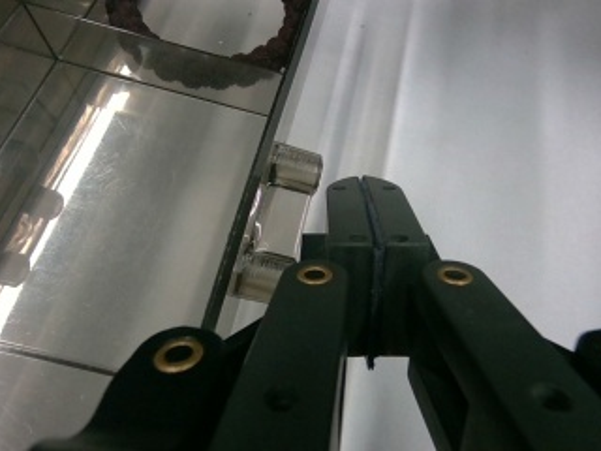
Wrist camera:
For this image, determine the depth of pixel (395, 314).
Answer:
2.5 inches.
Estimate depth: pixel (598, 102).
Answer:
6.2 inches.
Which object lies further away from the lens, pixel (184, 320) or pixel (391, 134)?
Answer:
Pixel (391, 134).
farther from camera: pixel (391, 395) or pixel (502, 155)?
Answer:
Pixel (502, 155).
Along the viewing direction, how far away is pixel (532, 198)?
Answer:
5.5 inches.
